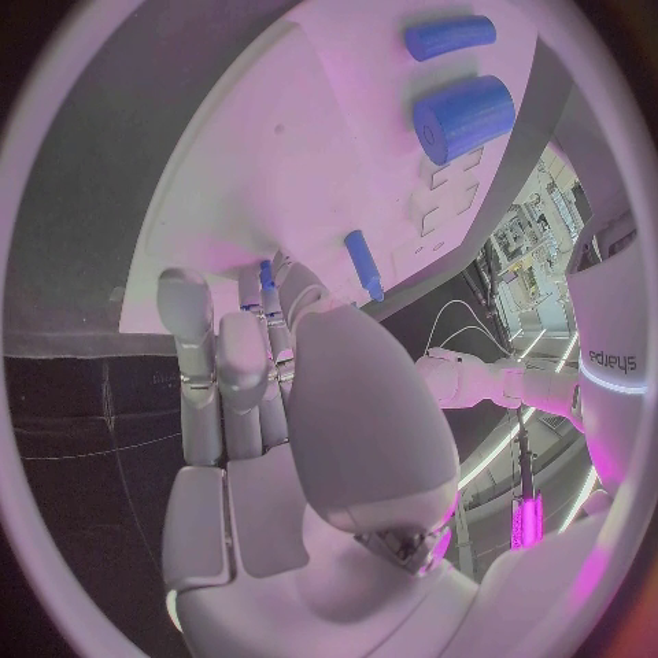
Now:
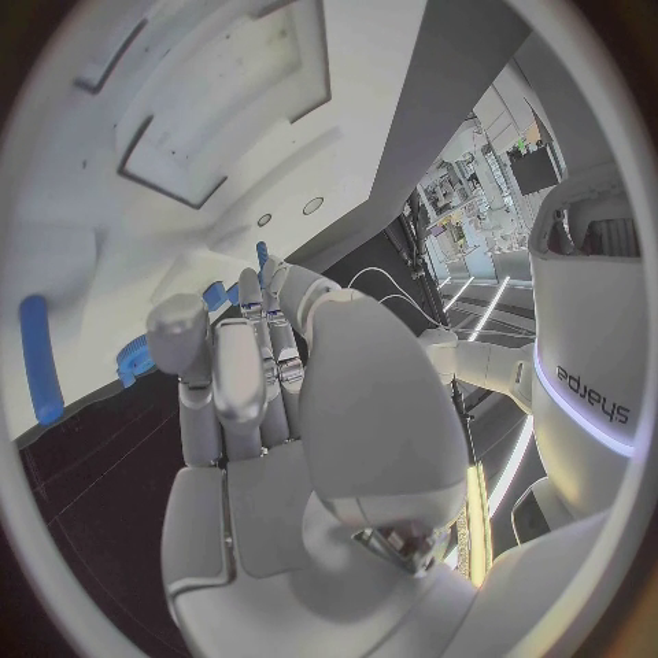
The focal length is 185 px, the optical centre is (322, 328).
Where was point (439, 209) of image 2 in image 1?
[510, 254]
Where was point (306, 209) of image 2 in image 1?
[433, 247]
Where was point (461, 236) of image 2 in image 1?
[532, 283]
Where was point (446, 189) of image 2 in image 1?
[516, 233]
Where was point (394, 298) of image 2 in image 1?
[472, 329]
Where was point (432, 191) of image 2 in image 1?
[502, 235]
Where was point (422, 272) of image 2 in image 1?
[495, 312]
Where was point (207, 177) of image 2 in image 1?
[430, 225]
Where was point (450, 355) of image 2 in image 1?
[517, 380]
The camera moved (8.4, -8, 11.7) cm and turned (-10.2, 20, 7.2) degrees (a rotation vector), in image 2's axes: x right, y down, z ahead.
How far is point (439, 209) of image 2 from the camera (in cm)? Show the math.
Same point in image 1: (510, 254)
Lens distortion: too large to triangulate
Depth by eye: about 267.9 cm
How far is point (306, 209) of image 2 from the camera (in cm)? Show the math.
Same point in image 1: (433, 247)
Lens distortion: too large to triangulate
Depth by eye: about 16.1 cm
